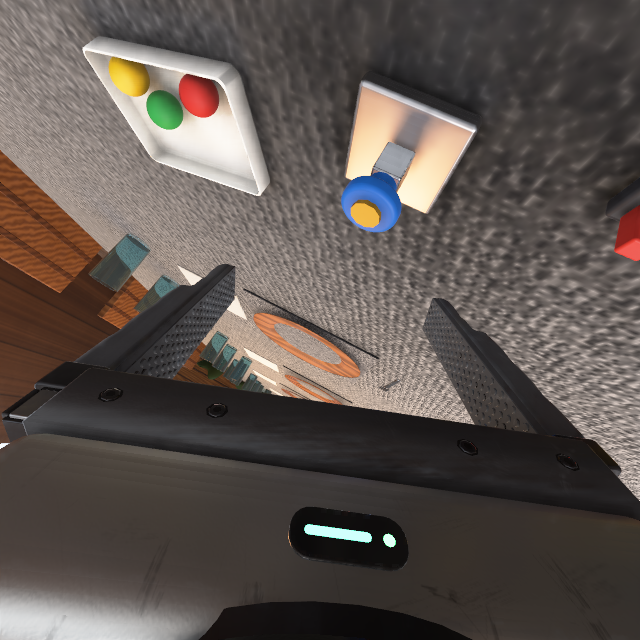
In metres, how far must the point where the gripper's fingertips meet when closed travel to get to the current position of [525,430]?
0.13

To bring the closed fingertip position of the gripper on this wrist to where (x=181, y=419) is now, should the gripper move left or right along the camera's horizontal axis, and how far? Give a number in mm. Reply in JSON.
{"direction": "left", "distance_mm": 38}

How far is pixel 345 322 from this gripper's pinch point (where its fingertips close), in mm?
460

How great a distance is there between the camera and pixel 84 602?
3.9 cm

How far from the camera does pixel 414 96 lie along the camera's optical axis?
0.707 feet

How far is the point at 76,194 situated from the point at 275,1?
83.4 centimetres

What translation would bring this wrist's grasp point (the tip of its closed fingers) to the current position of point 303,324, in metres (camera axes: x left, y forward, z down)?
(0.050, 0.581, 0.026)

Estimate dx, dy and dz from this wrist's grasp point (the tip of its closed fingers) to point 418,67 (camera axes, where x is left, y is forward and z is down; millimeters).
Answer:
(-59, 3, -156)

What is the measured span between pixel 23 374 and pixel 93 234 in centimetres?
618.9

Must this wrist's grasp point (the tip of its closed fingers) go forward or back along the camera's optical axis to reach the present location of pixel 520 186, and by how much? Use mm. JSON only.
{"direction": "forward", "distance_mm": 38}

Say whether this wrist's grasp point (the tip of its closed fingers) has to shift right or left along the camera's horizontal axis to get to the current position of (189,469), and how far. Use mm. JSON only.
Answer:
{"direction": "left", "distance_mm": 31}

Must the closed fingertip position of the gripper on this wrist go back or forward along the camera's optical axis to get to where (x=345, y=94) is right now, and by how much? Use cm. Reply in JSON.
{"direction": "forward", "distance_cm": 4.2}

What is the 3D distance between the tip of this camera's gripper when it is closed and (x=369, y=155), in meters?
0.14

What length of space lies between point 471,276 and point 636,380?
0.24 meters

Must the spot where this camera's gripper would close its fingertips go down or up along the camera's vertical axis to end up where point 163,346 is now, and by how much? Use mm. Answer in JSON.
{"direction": "down", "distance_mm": 24}

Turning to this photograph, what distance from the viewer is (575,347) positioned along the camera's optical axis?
378 millimetres

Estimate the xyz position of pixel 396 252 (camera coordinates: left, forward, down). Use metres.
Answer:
(-0.095, 0.387, -0.084)

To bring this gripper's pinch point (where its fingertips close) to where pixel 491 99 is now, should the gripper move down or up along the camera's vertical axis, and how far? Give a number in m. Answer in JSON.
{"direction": "up", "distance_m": 0.132}

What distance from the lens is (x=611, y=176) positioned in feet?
0.69

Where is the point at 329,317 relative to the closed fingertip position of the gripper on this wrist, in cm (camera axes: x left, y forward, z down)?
(-1.3, 47.7, 0.9)
